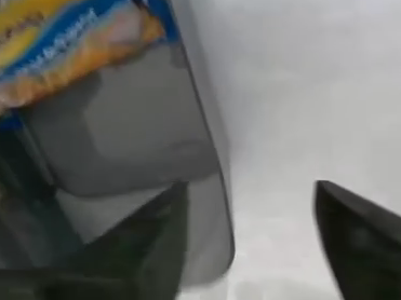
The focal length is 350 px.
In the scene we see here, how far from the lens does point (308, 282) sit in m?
0.27

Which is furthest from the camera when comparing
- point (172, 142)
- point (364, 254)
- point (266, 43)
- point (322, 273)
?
point (322, 273)

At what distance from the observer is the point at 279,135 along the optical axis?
0.707 feet

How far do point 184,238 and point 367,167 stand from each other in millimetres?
164

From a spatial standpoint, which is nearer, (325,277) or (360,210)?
(360,210)

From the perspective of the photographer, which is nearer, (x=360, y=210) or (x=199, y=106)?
(x=360, y=210)

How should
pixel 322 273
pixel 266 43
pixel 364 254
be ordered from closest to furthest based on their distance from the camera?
pixel 364 254 → pixel 266 43 → pixel 322 273

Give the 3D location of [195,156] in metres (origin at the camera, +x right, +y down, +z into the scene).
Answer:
(-0.003, 0.004, 0.229)

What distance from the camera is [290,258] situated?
0.849 ft

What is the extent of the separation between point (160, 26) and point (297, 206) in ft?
0.48

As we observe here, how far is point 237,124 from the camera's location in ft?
0.71

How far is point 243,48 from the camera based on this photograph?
19.4 centimetres

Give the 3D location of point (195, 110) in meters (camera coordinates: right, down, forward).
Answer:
(-0.003, -0.024, 0.214)

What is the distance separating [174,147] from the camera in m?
0.23

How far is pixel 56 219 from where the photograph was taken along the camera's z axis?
0.27m

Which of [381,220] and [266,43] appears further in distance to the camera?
[266,43]

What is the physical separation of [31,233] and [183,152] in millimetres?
132

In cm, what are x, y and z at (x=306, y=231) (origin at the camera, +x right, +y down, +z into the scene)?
(7.5, 5.8, 24.6)

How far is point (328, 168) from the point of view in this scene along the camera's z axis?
0.22 metres

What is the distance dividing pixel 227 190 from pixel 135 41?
11.4 cm

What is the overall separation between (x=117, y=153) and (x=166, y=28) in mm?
90

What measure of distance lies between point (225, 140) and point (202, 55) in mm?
55

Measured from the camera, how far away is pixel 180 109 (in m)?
0.21
